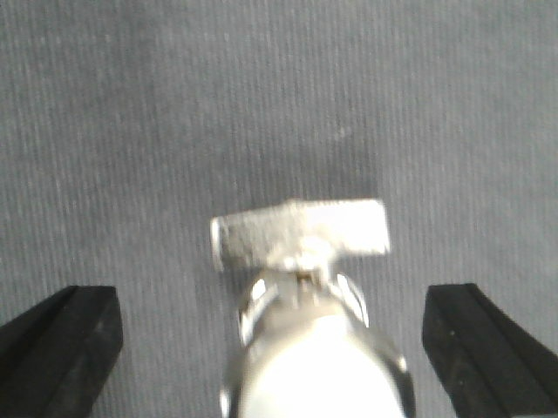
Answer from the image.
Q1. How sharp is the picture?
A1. Soft and somewhat blurry

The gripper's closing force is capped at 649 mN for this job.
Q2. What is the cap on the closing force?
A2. 649 mN

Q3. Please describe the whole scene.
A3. A shiny silver metal fitting with a flat bar across its top is in front of a dark grey, finely textured surface. Two dark rounded gripper tips reach in from the lower left and lower right. The rest of the surface is mostly bare.

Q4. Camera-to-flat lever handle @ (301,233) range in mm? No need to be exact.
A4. 123 millimeters

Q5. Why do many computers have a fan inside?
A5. The fan moves air to carry heat away from parts such as the processor.

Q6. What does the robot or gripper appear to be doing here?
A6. It seems to be approaching a shiny metal fitting, perhaps to grasp or turn it.

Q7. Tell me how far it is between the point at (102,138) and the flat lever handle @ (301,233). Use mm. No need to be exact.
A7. 72 millimeters

